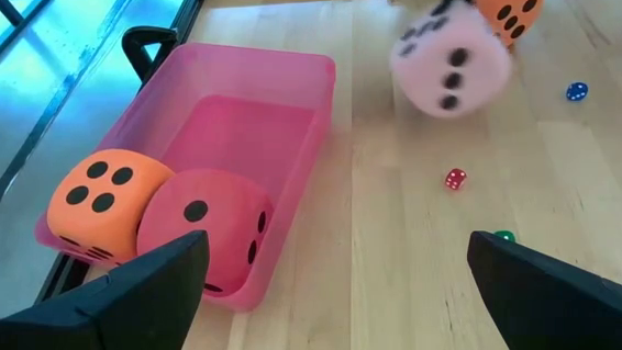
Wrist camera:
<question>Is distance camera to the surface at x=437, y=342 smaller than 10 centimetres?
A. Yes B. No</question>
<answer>B</answer>
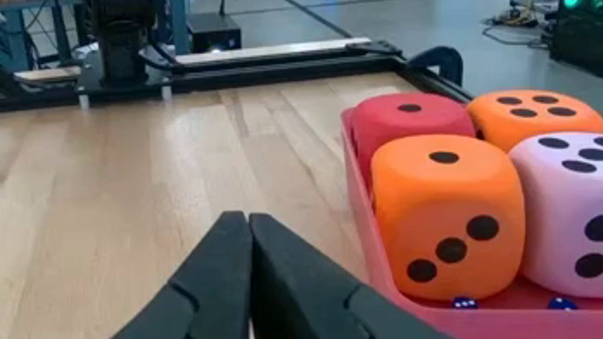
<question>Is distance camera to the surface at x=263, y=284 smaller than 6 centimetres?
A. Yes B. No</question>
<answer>B</answer>
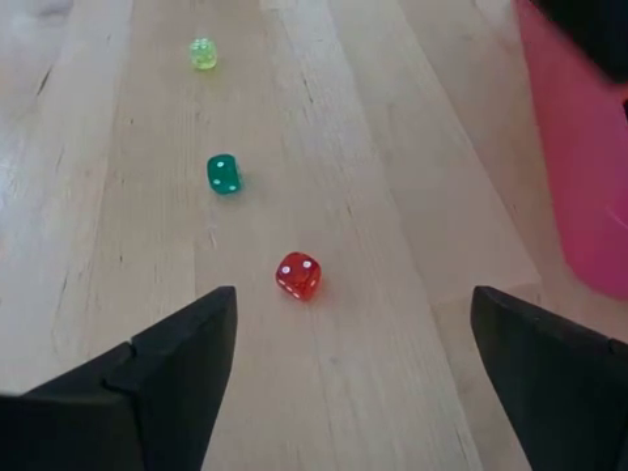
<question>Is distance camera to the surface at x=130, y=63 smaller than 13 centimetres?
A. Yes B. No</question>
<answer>B</answer>
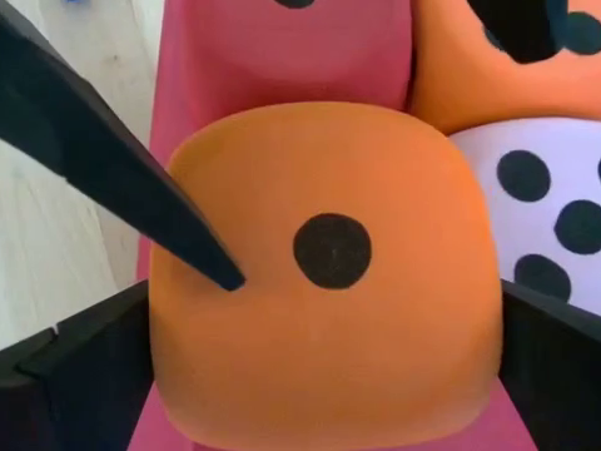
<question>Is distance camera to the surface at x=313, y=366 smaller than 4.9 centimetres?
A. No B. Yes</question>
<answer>A</answer>
